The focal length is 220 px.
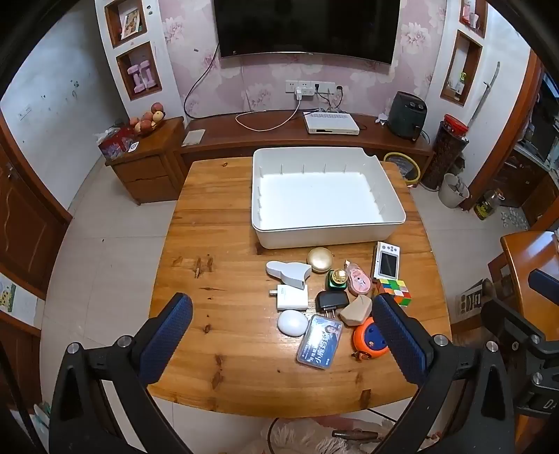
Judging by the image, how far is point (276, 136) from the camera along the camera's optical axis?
3.754ft

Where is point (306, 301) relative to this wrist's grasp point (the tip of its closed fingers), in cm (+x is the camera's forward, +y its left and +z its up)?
(22.9, -4.7, -8.4)

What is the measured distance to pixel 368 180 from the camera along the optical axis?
0.531 meters

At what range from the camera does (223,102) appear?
49.60 inches

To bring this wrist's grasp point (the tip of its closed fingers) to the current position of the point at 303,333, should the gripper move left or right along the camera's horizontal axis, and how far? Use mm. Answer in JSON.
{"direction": "right", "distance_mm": 40}

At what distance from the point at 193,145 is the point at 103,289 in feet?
3.646

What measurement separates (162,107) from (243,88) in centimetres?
55.8

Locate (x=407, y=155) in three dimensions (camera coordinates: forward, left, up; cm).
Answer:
(116.7, -84.0, 51.4)

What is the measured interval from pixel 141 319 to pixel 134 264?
14.22 inches

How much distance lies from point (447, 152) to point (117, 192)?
8.660ft

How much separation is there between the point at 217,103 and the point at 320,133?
2.483 feet

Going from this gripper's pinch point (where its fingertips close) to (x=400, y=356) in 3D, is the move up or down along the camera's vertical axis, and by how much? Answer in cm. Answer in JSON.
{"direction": "down", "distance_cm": 1.7}

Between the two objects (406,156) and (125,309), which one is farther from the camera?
(406,156)

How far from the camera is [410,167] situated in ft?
3.721

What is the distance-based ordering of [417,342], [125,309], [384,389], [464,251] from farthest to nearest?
[464,251] > [125,309] > [384,389] > [417,342]

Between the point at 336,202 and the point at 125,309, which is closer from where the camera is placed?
the point at 336,202

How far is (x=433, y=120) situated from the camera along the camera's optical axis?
1.153m

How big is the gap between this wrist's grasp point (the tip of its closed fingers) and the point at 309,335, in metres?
0.238

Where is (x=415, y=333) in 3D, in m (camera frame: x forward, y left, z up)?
(0.066, -0.054, -0.040)

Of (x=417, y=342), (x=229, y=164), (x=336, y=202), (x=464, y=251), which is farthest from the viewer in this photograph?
(x=464, y=251)

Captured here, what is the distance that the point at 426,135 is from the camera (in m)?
1.256

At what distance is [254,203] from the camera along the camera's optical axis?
41.8 cm

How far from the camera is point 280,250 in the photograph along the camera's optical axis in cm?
44.3

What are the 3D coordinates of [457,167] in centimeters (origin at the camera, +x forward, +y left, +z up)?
(121.3, -140.5, 52.9)

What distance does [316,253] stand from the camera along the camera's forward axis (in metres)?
0.420

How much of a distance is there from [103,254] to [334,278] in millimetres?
1588

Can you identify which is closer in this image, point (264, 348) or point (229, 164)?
point (264, 348)
